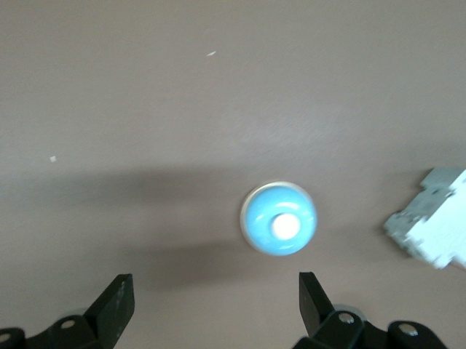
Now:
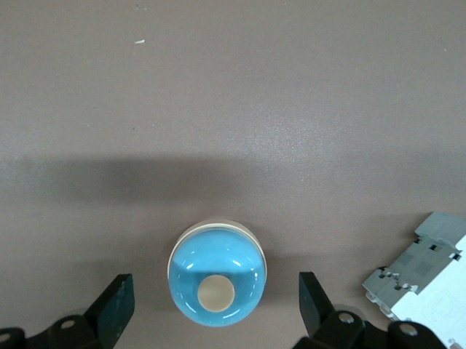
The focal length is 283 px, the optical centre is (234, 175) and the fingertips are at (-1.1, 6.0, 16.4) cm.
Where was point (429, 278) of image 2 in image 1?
[433, 211]
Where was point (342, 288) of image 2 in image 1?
[368, 229]
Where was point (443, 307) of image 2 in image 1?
[443, 231]
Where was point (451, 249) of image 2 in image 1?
[447, 190]
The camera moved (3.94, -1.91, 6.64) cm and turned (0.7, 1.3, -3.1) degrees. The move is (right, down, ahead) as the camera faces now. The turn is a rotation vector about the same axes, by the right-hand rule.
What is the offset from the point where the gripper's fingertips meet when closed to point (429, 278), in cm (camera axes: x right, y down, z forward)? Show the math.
In image 1: (433, 211)
Lens distortion: small
Without the rotation = (433, 211) rotated by (-0.7, -1.3, 3.1) degrees = (422, 224)
Disparity in y = 224 - 278 = -54 px
Pixels from centre = 224 - 175 = 49 px
Depth = (focal length · move down - pixels from centre · move ahead) / disparity = (283 · (-1.91) - 49 · 6.64) / (-54) = (-540.53 - 325.36) / (-54) = -865.89 / (-54) = 16.0 cm
Right of the camera ≈ 11.2 cm
Down from the camera ≈ 5.9 cm
Offset = (right, down, depth) - fingertips = (11.2, 5.9, 16.0) - (-1.1, 6.0, 16.4) = (12.3, -0.1, -0.4) cm
Would the fingertips close on that exact spot? no
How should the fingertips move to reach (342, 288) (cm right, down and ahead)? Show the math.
In image 1: (368, 229)
Lens distortion: small
Without the rotation = (368, 229) rotated by (-0.7, -1.3, 3.1) degrees = (357, 239)
Disparity in y = 239 - 288 = -49 px
Pixels from centre = 239 - 175 = 64 px
Depth = (focal length · move down - pixels from centre · move ahead) / disparity = (283 · (-1.91) - 64 · 6.64) / (-49) = (-540.53 - 424.96) / (-49) = -965.49 / (-49) = 19.7 cm
Right of the camera = (x - centre x) · depth / focal length = (342 - 234) · 19.7 / 283 = 7.5 cm
Down from the camera = (y - centre y) · depth / focal length = (288 - 175) · 19.7 / 283 = 7.9 cm
Offset = (right, down, depth) - fingertips = (7.5, 7.9, 19.7) - (-1.1, 6.0, 16.4) = (8.6, 1.9, 3.3) cm
Would the fingertips close on that exact spot? no
